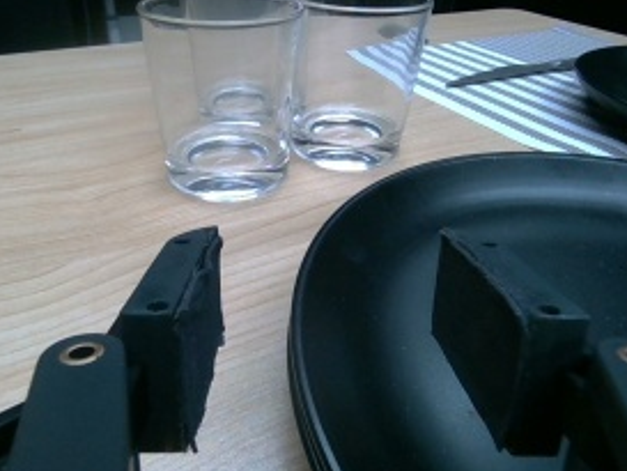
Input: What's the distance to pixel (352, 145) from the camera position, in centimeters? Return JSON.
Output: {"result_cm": 27}
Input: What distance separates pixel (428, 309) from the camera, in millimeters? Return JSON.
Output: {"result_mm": 171}
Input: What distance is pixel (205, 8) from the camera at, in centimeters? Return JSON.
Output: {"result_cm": 25}
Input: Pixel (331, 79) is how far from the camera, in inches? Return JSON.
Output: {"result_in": 10}
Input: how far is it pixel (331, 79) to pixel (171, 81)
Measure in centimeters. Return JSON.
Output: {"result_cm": 8}
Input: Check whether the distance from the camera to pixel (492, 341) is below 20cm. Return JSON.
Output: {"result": true}
